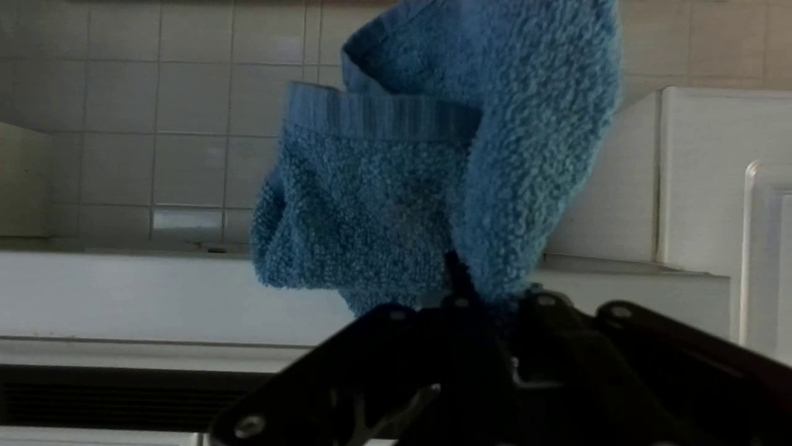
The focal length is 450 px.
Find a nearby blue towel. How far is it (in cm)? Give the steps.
Pixel: (401, 186)
Opposite edges: (277, 158), (594, 158)
Size in pixels = 594 - 277 = 317 px
Physical size ~ 10.3 cm
Distance = focal length * physical size / size in pixels = 450 * 10.3 / 317 = 14.6 cm
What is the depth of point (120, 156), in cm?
69.4
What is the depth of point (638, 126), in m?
0.431
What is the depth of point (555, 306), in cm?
12.5
